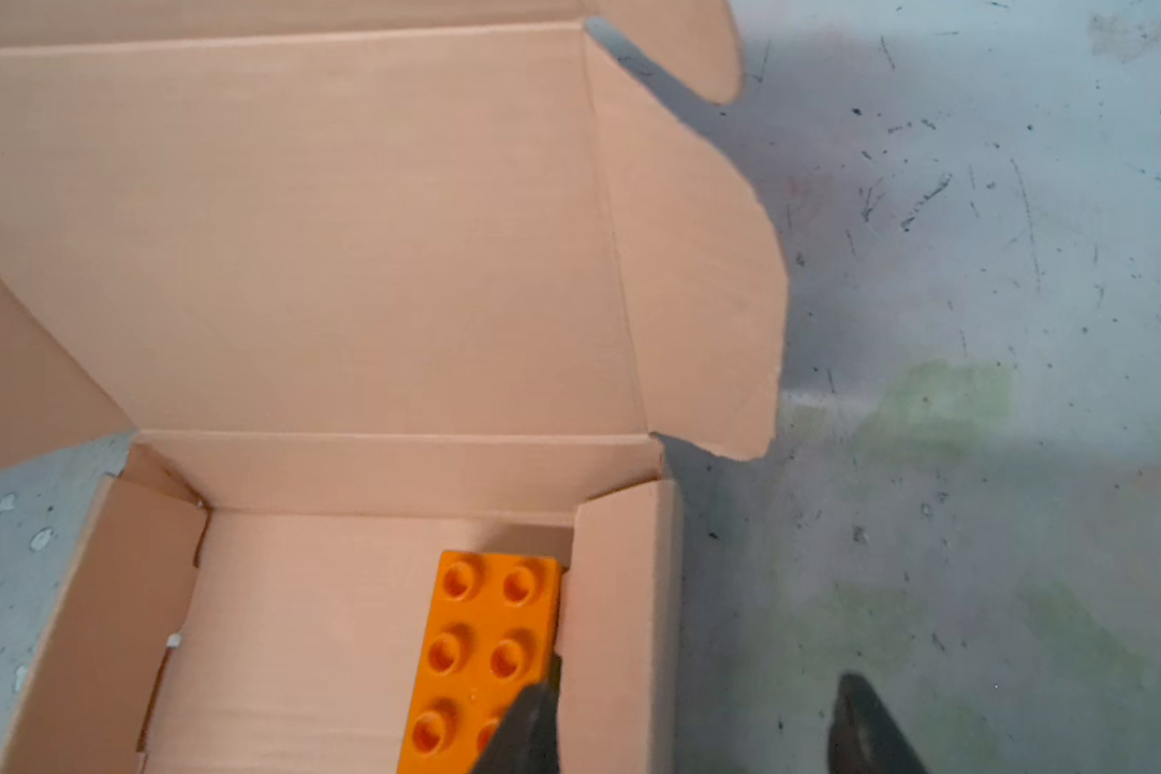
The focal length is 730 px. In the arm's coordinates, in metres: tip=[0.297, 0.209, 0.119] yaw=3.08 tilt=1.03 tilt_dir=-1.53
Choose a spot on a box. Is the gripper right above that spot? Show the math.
Box: at (223, 165)
Going straight down, the gripper lands at: (743, 747)
Error right in the picture ≈ -0.077 m
Error up in the picture ≈ 0.080 m
Picture right, in the arm's axes = (cos(yaw), sin(yaw)) = (cos(3.08), sin(3.08)) = (-0.998, 0.062)
Picture up, in the arm's axes = (-sin(yaw), cos(yaw)) = (-0.062, -0.998)
Move = error right × picture right + error up × picture up = -0.077 × (-0.998, 0.062) + 0.080 × (-0.062, -0.998) = (0.072, -0.085) m
New position = tip + move = (0.297, 0.209) + (0.072, -0.085) = (0.369, 0.124) m
Distance to move = √(0.072² + (-0.085)²) = 0.111 m
Lined up (within 0.02 m)? 0.111 ≥ 0.02, so no
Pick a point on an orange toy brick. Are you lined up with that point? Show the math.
Orange toy brick: at (487, 648)
Going straight down, the gripper lands at: (743, 747)
Error right in the picture ≈ -0.060 m
Error up in the picture ≈ 0.019 m
Picture right, in the arm's axes = (cos(yaw), sin(yaw)) = (cos(3.08), sin(3.08)) = (-0.998, 0.062)
Picture up, in the arm's axes = (-sin(yaw), cos(yaw)) = (-0.062, -0.998)
Move = error right × picture right + error up × picture up = -0.060 × (-0.998, 0.062) + 0.019 × (-0.062, -0.998) = (0.059, -0.023) m
New position = tip + move = (0.297, 0.209) + (0.059, -0.023) = (0.356, 0.186) m
Distance to move = √(0.059² + (-0.023)²) = 0.063 m
Lined up (within 0.02 m)? 0.063 ≥ 0.02, so no
